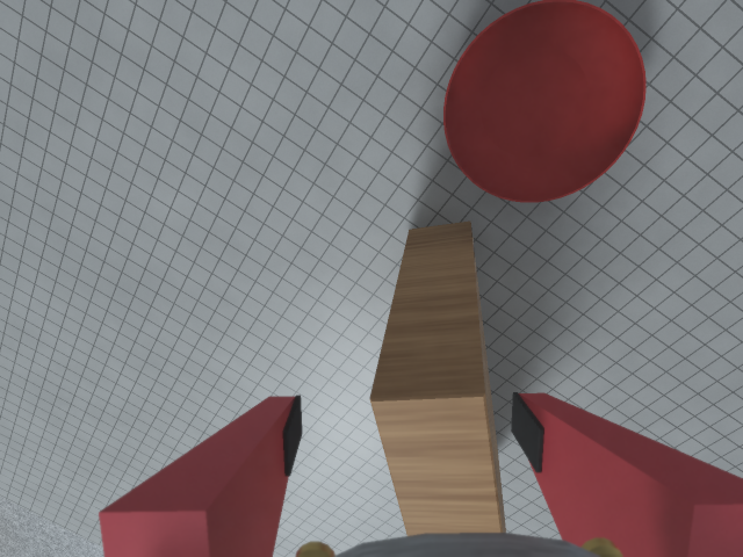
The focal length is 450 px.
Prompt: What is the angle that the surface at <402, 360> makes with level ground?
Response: 90°

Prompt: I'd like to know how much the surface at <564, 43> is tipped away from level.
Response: 24°

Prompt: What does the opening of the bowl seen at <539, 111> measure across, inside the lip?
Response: 3.7 in

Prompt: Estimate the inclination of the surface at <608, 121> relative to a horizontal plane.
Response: 36°

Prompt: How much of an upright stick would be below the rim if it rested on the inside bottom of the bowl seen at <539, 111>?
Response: 0.9 in

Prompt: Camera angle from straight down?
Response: 30°

